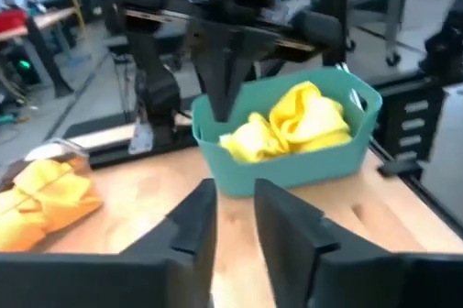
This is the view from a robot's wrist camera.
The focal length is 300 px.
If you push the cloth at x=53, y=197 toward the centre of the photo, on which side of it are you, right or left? left
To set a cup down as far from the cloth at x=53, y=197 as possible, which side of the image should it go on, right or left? right
